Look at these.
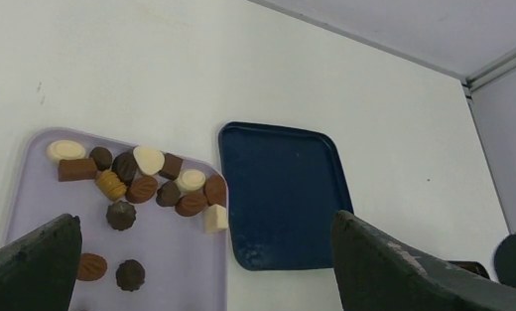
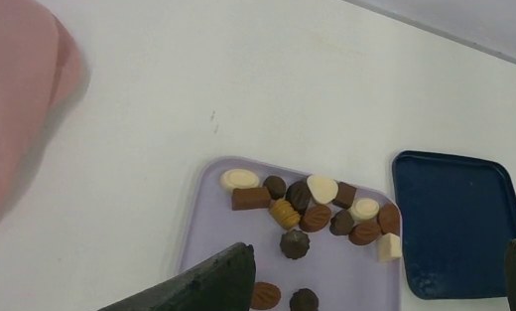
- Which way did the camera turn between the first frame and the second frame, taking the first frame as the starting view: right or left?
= left
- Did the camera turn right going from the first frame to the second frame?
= no
